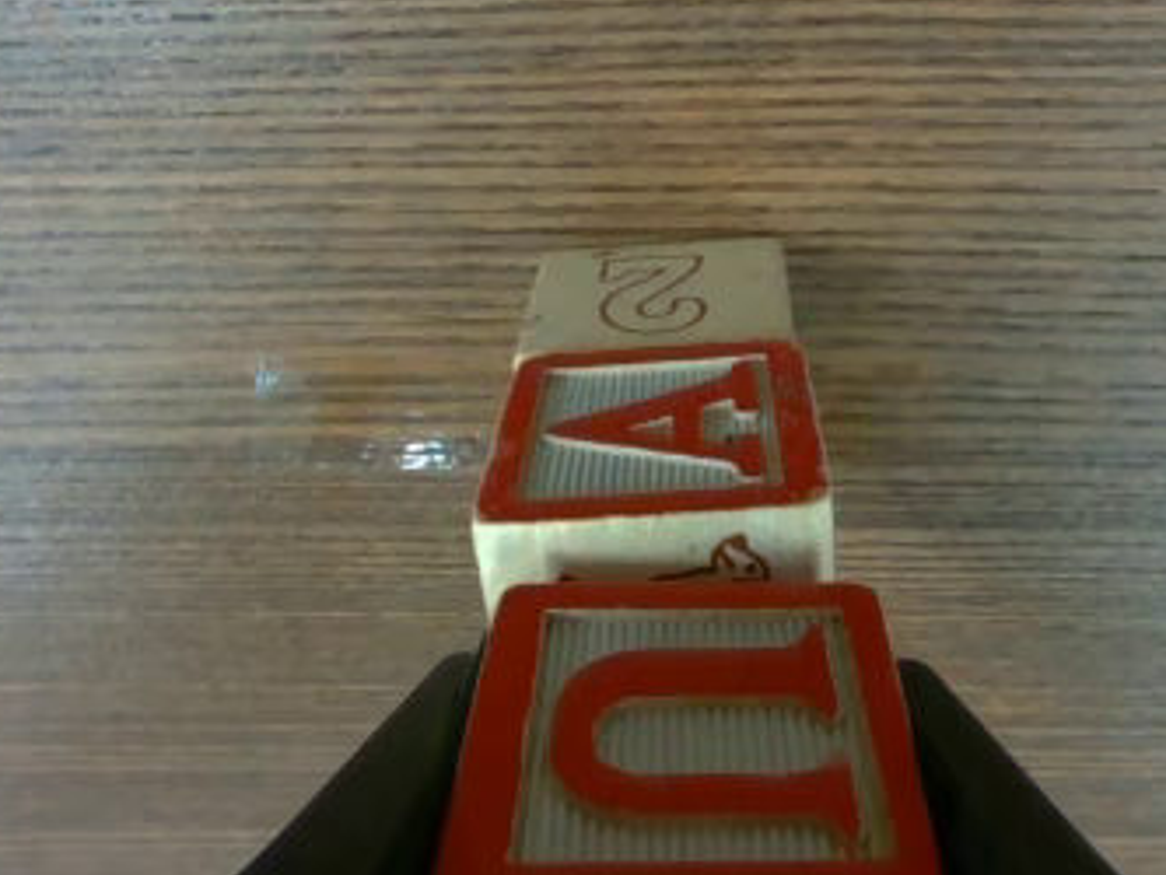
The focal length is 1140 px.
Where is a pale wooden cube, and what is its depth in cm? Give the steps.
Position in the image: (653, 481)
Endpoints: (486, 483), (825, 455)
Apparent span = √((825 − 486)² + (483 − 455)²) = 340 px
Actual span ≈ 2.9 cm
Depth = focal length × actual span ÷ apparent span = 1140 × 2.9 ÷ 340 = 9.7 cm
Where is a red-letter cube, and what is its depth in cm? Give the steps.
Position in the image: (684, 775)
Endpoints: (460, 756), (912, 756)
Apparent span = 912 − 460 = 452 px
Actual span ≈ 3.0 cm
Depth = focal length × actual span ÷ apparent span = 1140 × 3.0 ÷ 452 = 7.6 cm
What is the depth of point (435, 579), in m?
0.170
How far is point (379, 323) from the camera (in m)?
0.152
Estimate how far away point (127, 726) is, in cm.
18.3
